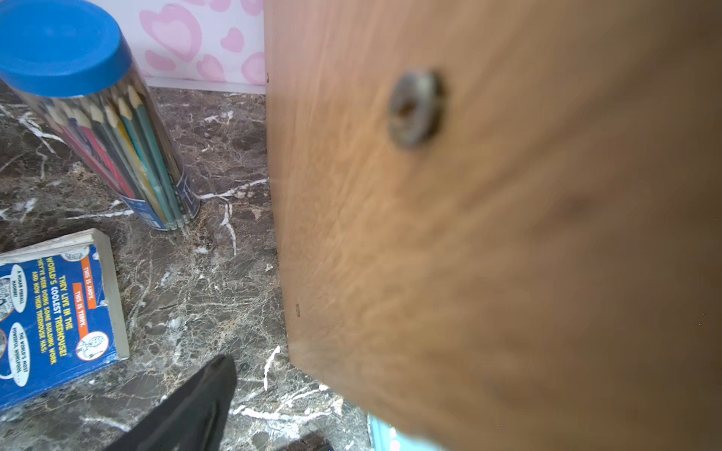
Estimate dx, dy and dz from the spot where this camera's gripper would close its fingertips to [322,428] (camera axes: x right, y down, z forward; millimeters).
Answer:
(-33, 160, 183)

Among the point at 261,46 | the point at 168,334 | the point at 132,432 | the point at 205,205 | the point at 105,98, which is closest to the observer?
the point at 132,432

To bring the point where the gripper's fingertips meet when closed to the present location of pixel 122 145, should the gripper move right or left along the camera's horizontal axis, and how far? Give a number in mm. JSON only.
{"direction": "left", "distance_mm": 176}

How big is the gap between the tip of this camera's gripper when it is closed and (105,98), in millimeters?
215

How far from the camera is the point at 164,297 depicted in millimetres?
284

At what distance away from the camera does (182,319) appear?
0.920 ft

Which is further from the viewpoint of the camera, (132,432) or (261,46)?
(261,46)

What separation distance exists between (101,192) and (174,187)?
0.411ft

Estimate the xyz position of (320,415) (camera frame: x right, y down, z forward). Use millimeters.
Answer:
(-36, 199, 282)

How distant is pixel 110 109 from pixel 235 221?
0.181 metres

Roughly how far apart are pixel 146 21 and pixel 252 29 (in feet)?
0.448

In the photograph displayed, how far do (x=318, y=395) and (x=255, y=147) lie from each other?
0.327 meters

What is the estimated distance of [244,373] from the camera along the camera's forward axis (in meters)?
0.277

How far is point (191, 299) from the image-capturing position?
0.290m

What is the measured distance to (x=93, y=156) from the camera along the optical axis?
0.641 feet

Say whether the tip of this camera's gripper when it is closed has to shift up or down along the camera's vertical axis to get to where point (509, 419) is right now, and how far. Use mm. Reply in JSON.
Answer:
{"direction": "up", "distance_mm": 19}

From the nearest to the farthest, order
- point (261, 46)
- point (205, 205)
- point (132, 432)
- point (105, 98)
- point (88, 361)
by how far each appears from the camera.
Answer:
point (132, 432)
point (105, 98)
point (88, 361)
point (205, 205)
point (261, 46)

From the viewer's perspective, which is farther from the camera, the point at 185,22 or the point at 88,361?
the point at 185,22

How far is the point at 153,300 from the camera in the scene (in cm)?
28.0

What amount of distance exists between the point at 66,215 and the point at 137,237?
75mm

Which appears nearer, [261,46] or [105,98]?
[105,98]

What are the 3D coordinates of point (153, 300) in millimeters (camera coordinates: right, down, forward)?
(-221, 78, 279)

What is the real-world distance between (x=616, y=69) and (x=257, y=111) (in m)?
0.455

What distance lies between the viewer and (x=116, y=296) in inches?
10.46

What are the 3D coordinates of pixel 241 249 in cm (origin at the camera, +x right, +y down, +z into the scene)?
(-14.4, 3.0, 32.5)

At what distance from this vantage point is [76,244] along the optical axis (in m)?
0.250

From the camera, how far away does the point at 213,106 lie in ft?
1.290
